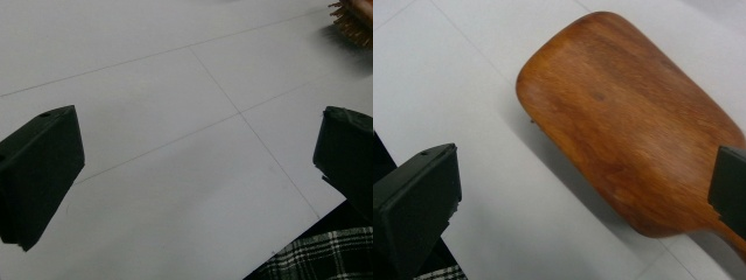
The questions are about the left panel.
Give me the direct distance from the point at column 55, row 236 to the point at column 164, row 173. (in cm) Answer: Approximately 8.1 cm.
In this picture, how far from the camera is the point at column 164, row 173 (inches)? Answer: Estimated at 7.4 in.
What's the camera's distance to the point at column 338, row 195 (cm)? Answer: It's 20.9 cm away.
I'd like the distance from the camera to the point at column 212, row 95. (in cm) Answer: Depth: 23.7 cm.
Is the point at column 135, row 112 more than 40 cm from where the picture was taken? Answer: nope
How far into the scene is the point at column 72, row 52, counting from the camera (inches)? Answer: The depth is 9.0 in.
